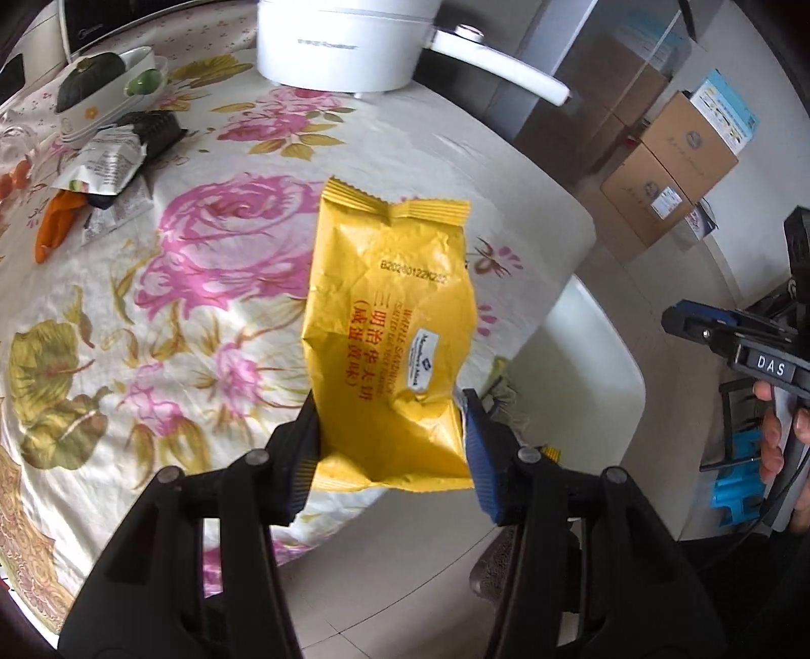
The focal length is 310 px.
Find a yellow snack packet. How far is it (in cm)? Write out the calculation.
Location: (390, 335)
Edge pixels: (301, 334), (472, 339)
Size in the image = sqrt((472 - 301)^2 + (339 - 334)^2) = 171 px
Actual size ≈ 5.7 cm
Distance from the camera = focal length * actual size / size in the image = 310 * 5.7 / 171 = 10.3 cm
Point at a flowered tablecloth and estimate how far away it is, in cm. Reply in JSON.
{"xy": [243, 284], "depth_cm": 17.9}
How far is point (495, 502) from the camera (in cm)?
6.5
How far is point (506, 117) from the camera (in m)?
0.413
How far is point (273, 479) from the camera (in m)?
0.070
